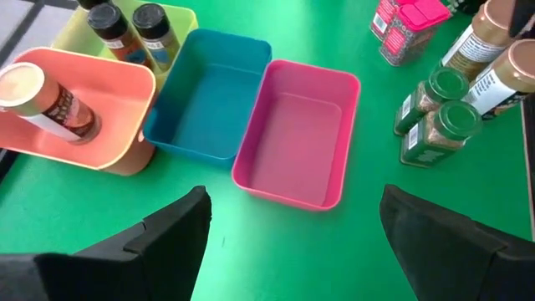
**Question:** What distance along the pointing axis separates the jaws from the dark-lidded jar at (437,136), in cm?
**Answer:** about 19.5 cm

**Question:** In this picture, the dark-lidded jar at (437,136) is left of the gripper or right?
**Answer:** right

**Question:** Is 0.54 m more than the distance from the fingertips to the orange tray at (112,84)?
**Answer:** yes

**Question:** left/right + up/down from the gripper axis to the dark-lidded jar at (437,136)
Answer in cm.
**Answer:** right 17.8 cm and down 3.0 cm

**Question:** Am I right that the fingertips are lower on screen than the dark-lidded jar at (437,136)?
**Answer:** yes

